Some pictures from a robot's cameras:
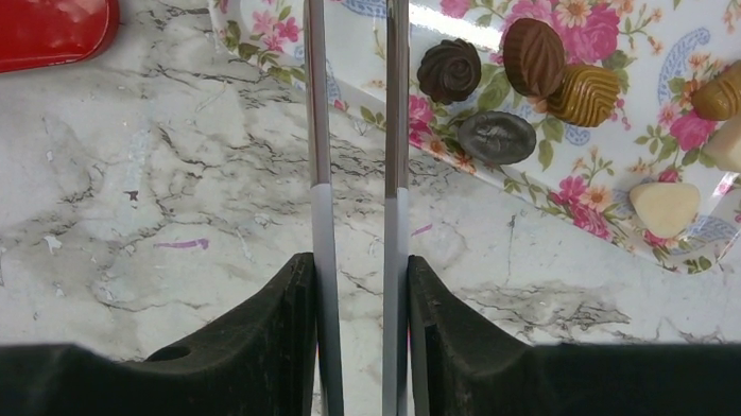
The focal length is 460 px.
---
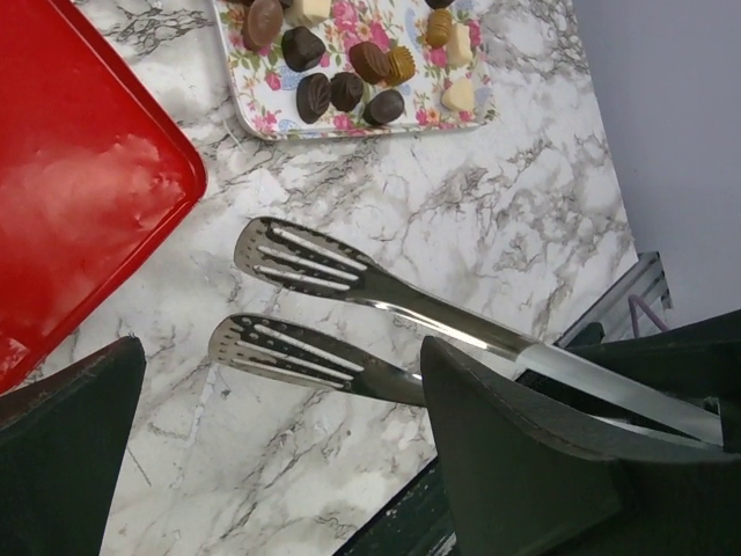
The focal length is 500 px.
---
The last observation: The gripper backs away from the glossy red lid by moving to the right.
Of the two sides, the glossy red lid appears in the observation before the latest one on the left.
